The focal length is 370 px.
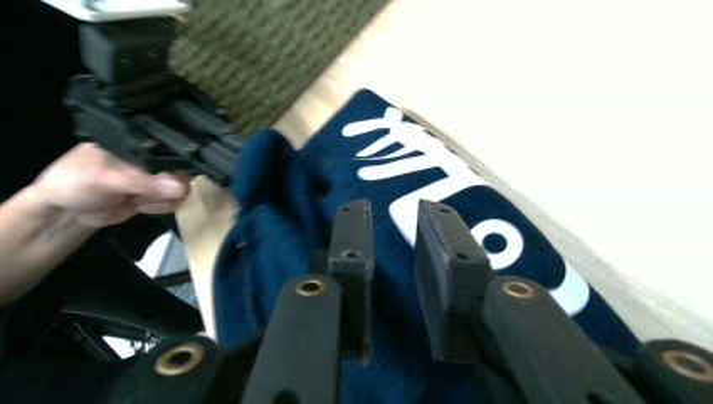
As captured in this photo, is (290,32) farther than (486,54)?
Yes

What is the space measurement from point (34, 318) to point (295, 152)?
0.390 meters

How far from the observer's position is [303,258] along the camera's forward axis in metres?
0.186

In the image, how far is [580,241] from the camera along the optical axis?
162mm

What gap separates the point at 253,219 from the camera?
0.210m

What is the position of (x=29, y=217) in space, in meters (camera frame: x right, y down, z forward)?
(-0.249, 0.012, 0.277)

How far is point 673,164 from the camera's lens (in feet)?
0.508

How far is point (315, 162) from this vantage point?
227 mm

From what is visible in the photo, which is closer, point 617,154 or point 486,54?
point 617,154

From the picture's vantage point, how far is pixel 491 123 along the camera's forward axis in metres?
0.216

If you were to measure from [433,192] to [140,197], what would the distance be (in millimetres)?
224

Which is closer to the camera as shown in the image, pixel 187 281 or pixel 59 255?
pixel 59 255

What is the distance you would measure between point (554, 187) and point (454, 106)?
87mm

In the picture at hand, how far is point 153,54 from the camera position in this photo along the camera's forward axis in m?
0.233

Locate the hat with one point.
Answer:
(278,278)

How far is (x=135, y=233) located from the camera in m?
1.297

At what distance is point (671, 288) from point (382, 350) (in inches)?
4.42

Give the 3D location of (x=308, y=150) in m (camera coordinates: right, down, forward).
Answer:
(-0.031, -0.033, 0.237)
